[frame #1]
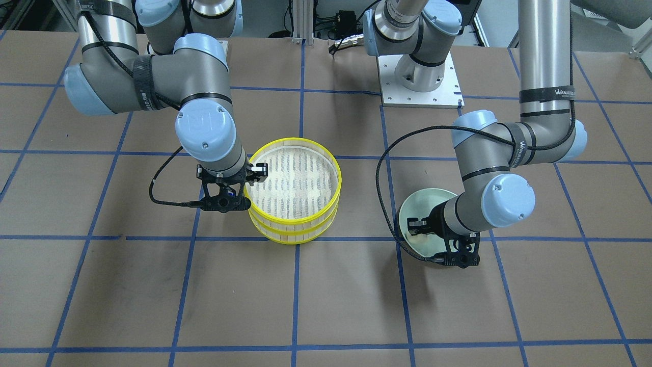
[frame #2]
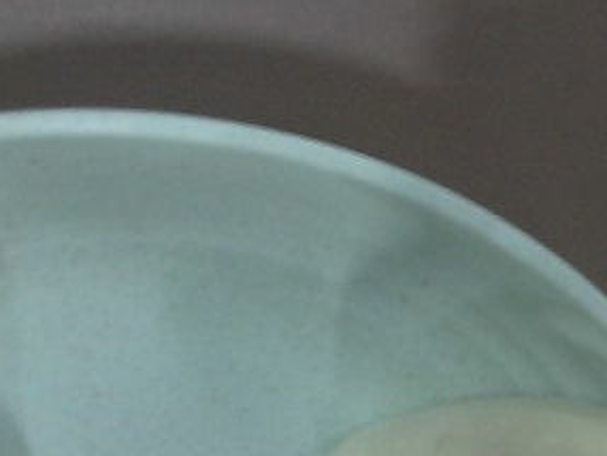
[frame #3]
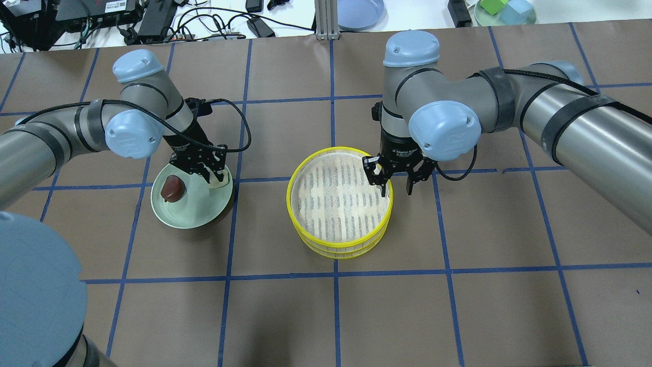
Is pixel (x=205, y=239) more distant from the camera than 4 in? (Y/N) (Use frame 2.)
Y.
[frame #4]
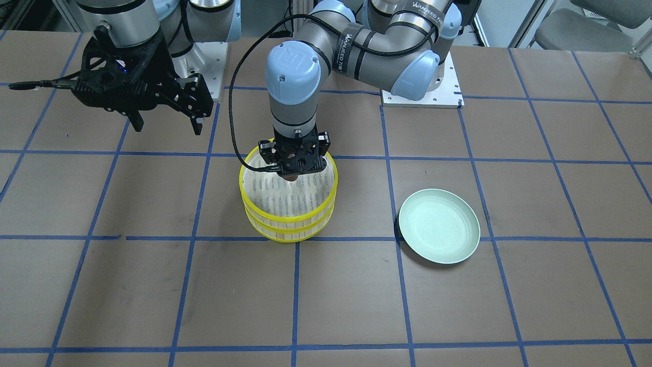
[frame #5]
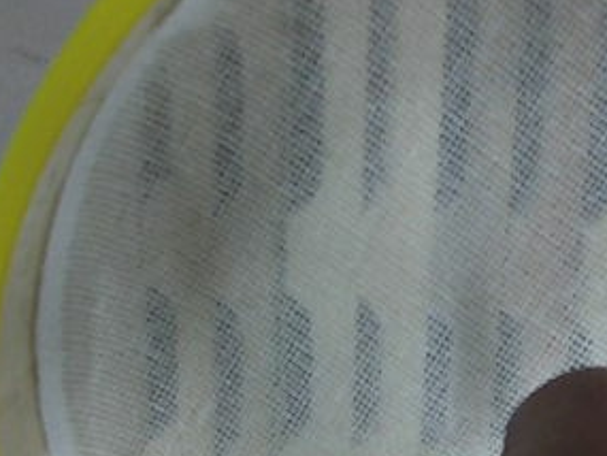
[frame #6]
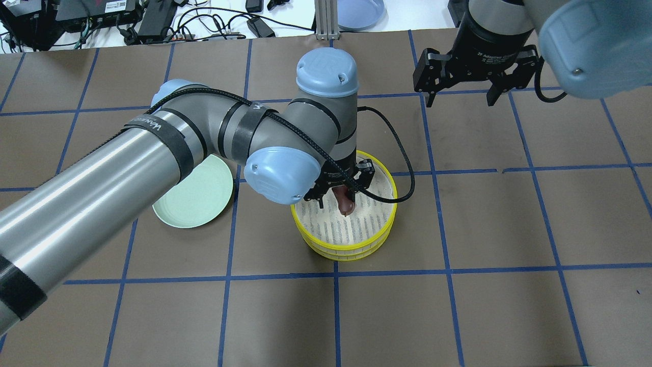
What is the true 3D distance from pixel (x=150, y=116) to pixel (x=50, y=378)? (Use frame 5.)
roughly 2.1 in
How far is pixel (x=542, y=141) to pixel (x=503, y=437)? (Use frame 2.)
I'd say 1.8 in.
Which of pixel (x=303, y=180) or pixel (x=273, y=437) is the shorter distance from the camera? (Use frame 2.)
Pixel (x=303, y=180) is the nearer one.
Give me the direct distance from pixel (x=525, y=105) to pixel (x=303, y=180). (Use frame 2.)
Around 1.5 in, point to point.
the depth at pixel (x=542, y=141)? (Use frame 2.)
Around 6.0 in.
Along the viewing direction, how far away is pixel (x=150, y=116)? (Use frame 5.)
Approximately 7.2 in.
